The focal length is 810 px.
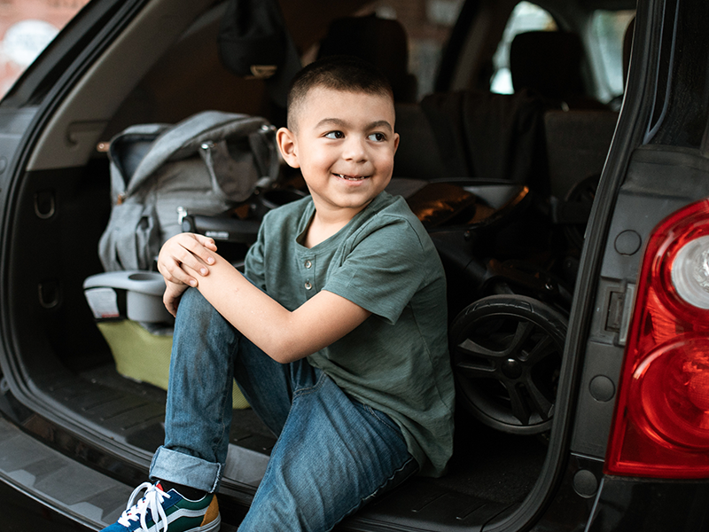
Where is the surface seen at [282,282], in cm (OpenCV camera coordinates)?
(-14, 3, 157)

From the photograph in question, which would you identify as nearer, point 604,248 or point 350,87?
point 604,248

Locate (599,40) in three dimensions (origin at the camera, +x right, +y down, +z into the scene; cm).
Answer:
(127, -118, 434)

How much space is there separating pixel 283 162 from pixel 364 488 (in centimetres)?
130

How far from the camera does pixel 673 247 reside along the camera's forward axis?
1.03 m

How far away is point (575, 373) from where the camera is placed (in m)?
1.12

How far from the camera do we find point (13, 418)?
1753 millimetres

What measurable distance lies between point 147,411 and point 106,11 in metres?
1.00

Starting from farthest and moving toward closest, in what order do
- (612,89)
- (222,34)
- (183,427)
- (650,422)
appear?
(612,89), (222,34), (183,427), (650,422)

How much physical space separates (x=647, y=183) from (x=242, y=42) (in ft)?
5.40

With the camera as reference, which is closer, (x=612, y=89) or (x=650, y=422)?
(x=650, y=422)

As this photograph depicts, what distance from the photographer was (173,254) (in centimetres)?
146

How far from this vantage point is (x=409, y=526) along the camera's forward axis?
50.6 inches

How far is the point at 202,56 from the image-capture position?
284 centimetres

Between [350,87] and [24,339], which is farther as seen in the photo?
[24,339]

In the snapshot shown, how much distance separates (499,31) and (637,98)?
3.20 meters

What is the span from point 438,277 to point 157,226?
3.05 feet

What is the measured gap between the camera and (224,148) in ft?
7.17

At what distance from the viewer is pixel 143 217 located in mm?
2096

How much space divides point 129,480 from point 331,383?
1.38 ft

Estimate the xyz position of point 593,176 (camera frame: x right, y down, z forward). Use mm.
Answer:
(648, -243, 2266)

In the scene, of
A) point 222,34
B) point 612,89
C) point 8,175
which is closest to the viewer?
point 8,175

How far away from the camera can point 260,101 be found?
3.08 meters
